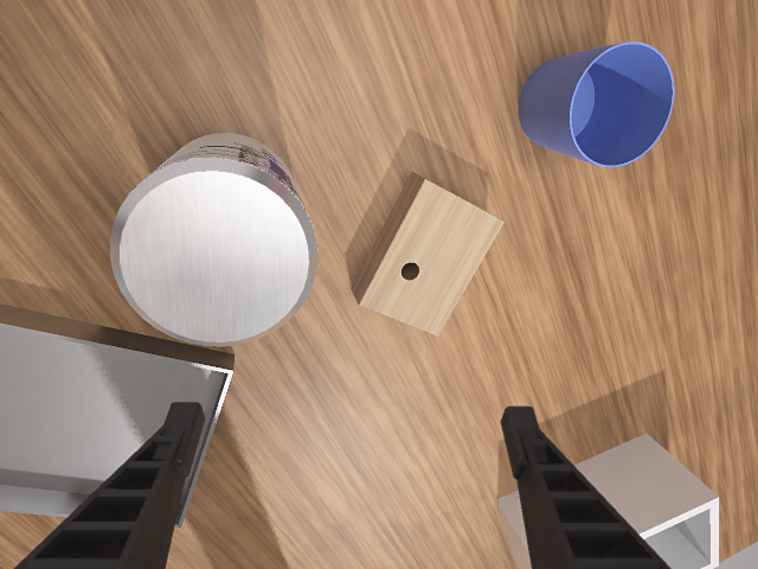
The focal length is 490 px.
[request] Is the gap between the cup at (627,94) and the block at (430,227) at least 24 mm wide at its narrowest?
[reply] yes
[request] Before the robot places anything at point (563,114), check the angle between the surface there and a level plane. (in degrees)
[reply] 88 degrees
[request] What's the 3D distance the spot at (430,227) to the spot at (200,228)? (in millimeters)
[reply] 146 mm
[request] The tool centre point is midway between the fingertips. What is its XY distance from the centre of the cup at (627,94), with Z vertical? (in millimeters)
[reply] 178 mm
